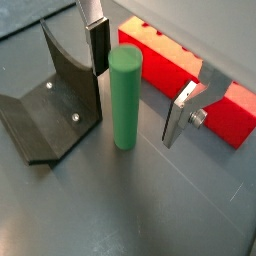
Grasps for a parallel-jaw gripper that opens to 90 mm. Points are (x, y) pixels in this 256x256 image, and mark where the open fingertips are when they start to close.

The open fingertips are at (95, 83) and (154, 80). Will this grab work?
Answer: Yes

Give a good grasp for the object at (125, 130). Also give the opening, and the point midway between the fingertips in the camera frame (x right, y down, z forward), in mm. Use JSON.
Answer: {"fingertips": [[100, 89], [150, 89]], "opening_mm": 54, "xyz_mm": [0, -31, 168]}

